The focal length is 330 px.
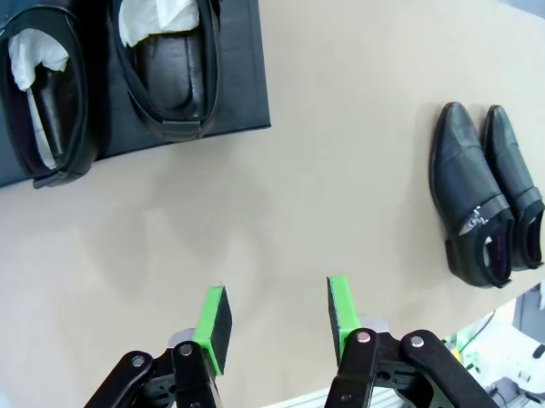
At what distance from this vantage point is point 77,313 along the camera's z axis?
13.59 inches

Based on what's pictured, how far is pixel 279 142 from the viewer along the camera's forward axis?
14.81 inches

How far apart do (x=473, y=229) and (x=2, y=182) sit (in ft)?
1.833

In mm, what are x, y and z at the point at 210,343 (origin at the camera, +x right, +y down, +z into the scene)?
(-22, 49, 108)

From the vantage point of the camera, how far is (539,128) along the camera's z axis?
49.3cm

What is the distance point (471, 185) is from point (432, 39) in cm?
22.2

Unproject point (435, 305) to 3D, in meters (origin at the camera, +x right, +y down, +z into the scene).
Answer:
(0.265, 0.165, 0.475)

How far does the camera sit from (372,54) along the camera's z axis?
388mm

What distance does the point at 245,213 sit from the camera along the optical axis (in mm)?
379

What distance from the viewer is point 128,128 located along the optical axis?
0.275m

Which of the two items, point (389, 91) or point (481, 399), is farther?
point (389, 91)

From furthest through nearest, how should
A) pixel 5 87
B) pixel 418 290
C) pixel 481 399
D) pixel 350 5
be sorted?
pixel 418 290 → pixel 350 5 → pixel 5 87 → pixel 481 399

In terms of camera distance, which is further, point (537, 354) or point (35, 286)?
point (537, 354)

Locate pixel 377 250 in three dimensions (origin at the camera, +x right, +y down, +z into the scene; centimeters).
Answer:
(14.2, 6.3, 42.9)

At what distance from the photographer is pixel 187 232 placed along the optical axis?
1.201 feet

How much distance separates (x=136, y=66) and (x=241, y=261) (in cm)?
25.0

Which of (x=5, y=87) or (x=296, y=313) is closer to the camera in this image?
(x=5, y=87)

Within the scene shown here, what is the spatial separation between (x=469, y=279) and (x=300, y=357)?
0.272 m

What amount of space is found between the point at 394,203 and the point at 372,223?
1.67 inches

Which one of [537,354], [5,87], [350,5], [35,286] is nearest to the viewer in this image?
[5,87]

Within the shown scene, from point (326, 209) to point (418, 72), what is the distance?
0.238m

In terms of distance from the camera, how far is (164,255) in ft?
1.190

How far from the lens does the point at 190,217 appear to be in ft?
1.196
